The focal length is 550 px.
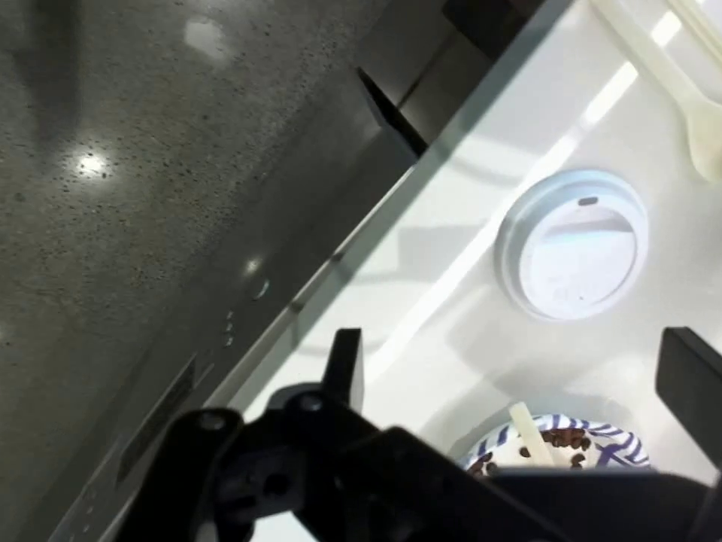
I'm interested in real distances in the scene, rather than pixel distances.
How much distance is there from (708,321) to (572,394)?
0.10m

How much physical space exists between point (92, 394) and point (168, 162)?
61.0 centimetres

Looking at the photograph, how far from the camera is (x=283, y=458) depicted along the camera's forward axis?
11.4 cm

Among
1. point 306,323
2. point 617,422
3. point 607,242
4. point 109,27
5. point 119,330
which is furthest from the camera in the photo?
point 119,330

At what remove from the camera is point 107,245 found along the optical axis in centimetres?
120.6

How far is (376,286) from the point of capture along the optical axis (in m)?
0.31

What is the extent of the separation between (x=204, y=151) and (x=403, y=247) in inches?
36.40

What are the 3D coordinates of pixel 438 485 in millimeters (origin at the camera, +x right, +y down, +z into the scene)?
(12, 33, 85)

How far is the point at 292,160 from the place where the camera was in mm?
1154

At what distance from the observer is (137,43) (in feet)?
3.43

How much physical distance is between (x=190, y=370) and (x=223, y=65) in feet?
2.54

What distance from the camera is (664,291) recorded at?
0.33m

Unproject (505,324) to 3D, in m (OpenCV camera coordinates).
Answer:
(0.089, 0.033, 0.333)

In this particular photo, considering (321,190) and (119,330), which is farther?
(119,330)

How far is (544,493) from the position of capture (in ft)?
0.29

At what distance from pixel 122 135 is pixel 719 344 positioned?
1077 millimetres

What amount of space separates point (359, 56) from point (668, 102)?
85.9 centimetres

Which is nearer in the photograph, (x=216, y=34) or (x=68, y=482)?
(x=216, y=34)

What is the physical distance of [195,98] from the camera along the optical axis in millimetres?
1093

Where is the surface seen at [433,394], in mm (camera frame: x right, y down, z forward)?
(47, 79, 352)

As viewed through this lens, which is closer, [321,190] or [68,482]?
[321,190]

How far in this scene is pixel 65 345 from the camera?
130.1cm

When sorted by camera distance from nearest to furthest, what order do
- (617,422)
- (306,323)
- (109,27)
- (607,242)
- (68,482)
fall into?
(607,242), (306,323), (617,422), (109,27), (68,482)
